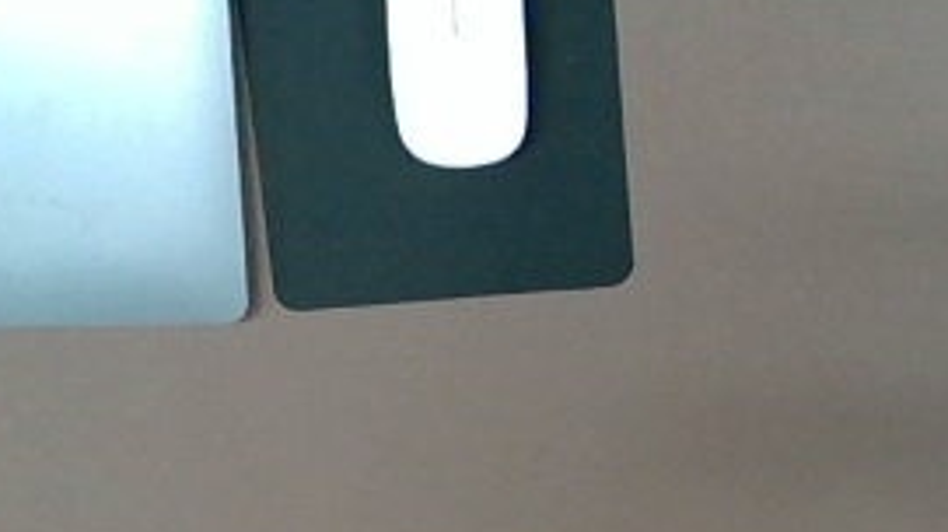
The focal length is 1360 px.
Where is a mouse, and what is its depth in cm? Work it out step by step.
Location: (460, 68)
Edges: (390, 36), (522, 29)
Size in pixels = sqrt((522 - 390)^2 + (36 - 29)^2) = 132 px
Physical size ≈ 5.7 cm
Distance from the camera = focal length * physical size / size in pixels = 1360 * 5.7 / 132 = 58.7 cm
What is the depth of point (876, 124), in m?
0.587
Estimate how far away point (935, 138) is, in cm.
58.7
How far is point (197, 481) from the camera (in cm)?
63.9
